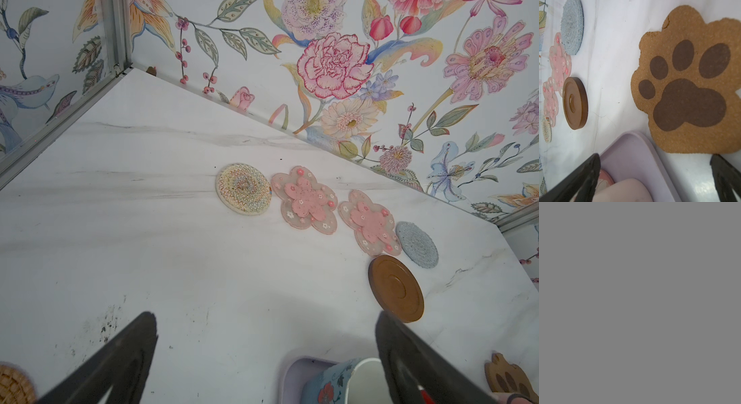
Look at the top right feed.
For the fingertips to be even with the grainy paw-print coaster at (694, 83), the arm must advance 1.1 in.
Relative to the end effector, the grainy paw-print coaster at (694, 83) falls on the right.
